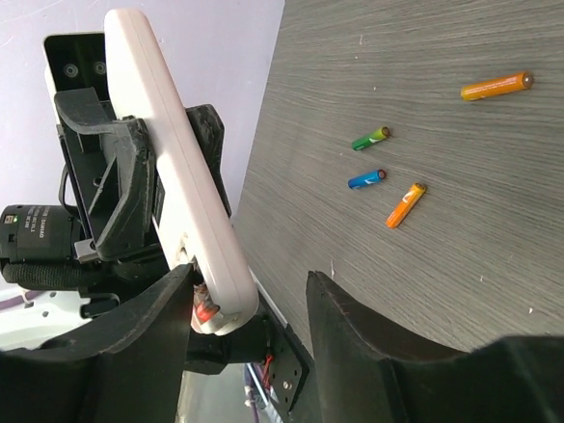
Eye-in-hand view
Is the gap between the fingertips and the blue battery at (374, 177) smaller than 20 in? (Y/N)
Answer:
Y
